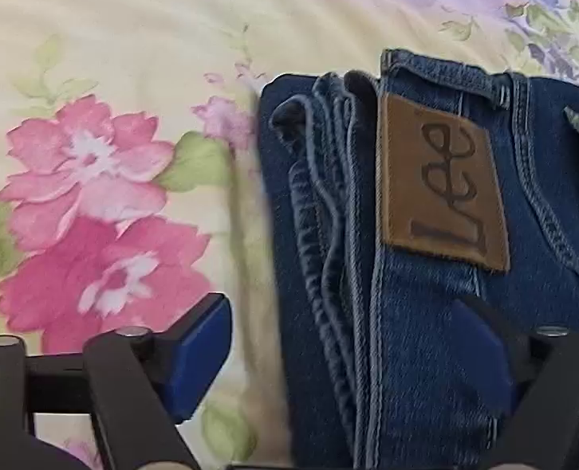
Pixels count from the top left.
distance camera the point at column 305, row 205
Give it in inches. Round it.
9 inches
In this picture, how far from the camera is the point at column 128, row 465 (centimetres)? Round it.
7 centimetres
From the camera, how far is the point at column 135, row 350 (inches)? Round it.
4 inches
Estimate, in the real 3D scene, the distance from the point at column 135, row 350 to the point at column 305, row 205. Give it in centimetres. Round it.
14 centimetres
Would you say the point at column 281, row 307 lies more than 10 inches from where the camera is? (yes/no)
no
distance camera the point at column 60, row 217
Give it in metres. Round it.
0.20 metres
